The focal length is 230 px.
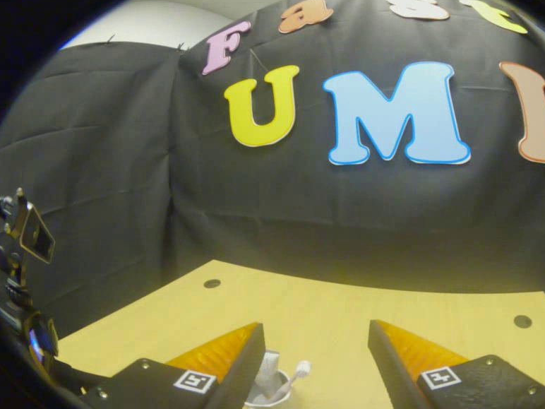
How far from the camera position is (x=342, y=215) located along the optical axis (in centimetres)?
57.5

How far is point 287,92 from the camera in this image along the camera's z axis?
627 mm

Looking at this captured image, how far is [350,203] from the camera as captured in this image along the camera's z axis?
55.6cm

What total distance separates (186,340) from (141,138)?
35.13 inches

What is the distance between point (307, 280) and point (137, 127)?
97.6 cm

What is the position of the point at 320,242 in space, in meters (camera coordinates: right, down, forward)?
(0.135, 0.124, 0.630)

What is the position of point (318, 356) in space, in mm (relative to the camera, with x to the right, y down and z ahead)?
(67, 301, 309)

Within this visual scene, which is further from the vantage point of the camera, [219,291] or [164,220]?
[164,220]

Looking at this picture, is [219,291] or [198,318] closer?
[198,318]

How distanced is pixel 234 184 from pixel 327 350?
25.23 inches

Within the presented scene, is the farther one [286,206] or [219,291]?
[286,206]

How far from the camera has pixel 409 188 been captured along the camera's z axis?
451 millimetres

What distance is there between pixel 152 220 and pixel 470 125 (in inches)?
45.12

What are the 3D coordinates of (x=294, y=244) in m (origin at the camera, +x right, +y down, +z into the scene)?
(0.067, 0.140, 0.684)

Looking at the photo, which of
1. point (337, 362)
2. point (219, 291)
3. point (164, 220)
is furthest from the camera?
point (164, 220)

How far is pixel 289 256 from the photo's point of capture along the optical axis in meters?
0.704

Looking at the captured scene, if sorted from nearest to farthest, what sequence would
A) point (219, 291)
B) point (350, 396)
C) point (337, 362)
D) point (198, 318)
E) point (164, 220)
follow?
point (350, 396), point (337, 362), point (198, 318), point (219, 291), point (164, 220)

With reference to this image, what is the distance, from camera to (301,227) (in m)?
0.659

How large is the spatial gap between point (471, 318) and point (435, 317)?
9.2 centimetres

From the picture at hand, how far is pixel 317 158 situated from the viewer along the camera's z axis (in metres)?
0.599

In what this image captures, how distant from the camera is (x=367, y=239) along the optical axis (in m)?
0.539

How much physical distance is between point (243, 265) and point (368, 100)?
74.5 centimetres

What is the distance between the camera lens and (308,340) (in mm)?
359
